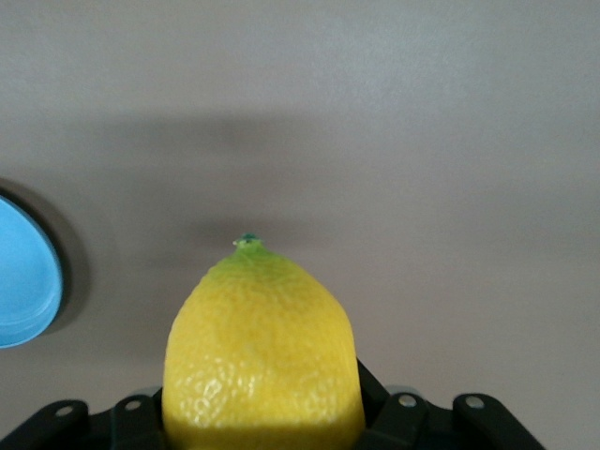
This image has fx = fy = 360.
- Estimate how far from the lens point (52,341) is. Answer in centimeters. Tell me briefly.
- That's 44.1 cm.
- Who's farther from the camera here, point (367,167) or point (343,329)? Tell me briefly.
- Point (367,167) is the more distant one.
- Give me the range from the camera to point (557,105). Answer in centimeters. Tell me briefly.
- Roughly 33.5 cm from the viewpoint.
- what depth is point (383,262) at
Answer in centimeters. Tell me briefly.
- It's roughly 39.4 cm from the lens.
- Give me the depth of point (543,69). Answer in centimeters. Tell me briefly.
- 32.5 cm from the camera.
